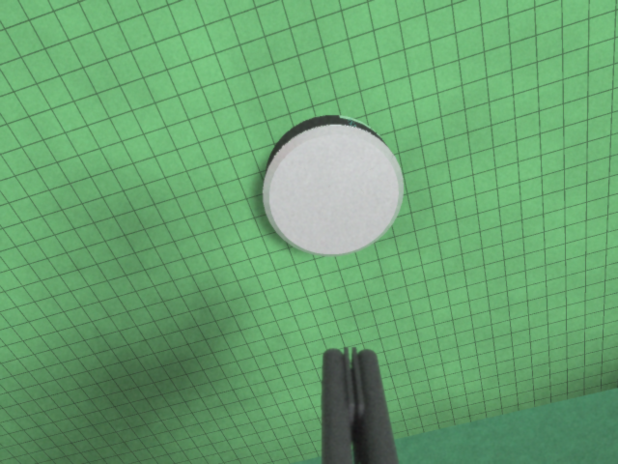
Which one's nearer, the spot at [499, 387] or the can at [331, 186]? the can at [331, 186]
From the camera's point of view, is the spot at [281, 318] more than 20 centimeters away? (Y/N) Y
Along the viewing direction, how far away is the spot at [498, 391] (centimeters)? about 38.3 centimeters
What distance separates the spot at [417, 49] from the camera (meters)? about 0.246 meters
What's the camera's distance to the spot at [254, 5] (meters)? about 0.232 meters
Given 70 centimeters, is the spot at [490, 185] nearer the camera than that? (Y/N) Y
